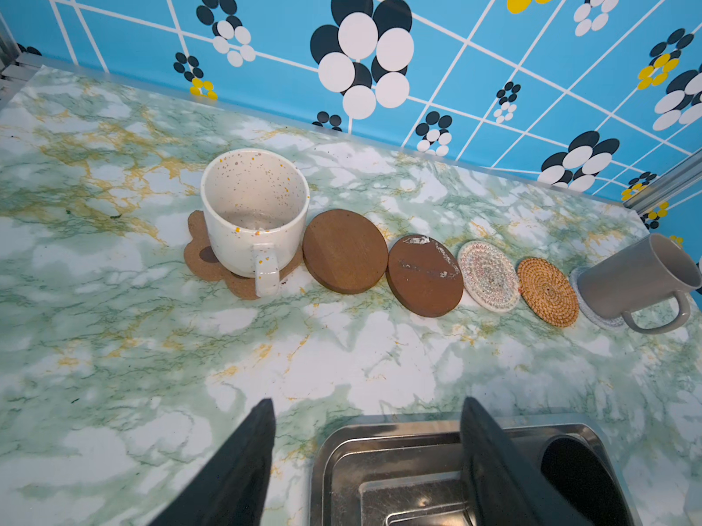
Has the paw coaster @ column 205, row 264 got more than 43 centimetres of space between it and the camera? No.
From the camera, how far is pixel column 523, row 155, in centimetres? ~57.3 centimetres.
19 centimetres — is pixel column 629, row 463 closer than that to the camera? No.
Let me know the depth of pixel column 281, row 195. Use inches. ~12.4 inches.
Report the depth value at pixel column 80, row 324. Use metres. ~0.269 metres.
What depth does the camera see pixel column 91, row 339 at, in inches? ~10.5 inches.
